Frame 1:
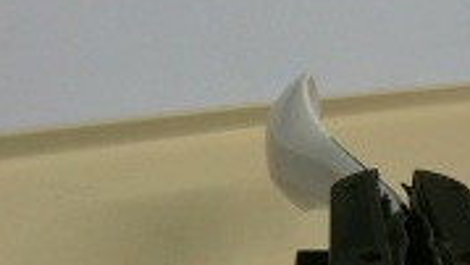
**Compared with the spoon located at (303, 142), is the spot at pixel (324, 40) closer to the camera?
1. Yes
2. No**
2

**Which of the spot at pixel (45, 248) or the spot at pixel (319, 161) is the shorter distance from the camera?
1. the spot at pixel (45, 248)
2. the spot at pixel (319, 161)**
2

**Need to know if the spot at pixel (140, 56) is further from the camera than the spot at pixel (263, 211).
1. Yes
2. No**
1

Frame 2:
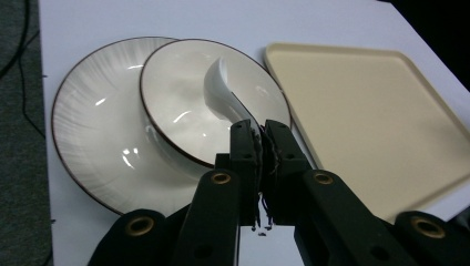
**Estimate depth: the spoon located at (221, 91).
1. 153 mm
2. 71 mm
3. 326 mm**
1

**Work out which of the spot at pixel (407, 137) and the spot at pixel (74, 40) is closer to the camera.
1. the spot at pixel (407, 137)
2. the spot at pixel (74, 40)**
2

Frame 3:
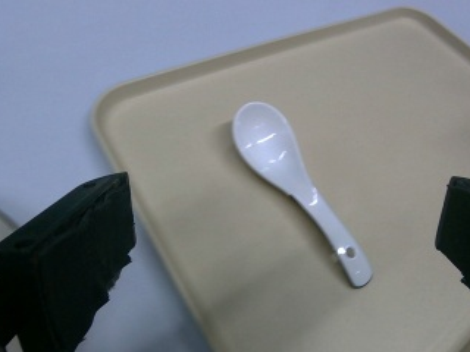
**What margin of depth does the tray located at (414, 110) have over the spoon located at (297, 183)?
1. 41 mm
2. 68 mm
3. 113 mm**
2

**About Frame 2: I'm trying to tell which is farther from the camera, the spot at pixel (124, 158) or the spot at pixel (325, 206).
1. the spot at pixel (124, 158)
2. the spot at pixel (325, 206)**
1

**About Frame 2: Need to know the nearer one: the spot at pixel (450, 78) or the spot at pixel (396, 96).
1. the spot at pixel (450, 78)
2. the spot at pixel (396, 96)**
2

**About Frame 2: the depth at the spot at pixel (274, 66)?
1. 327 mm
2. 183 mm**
1

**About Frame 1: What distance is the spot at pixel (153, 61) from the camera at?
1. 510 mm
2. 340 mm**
2

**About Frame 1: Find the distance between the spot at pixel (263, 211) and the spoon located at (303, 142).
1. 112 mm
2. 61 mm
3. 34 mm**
1

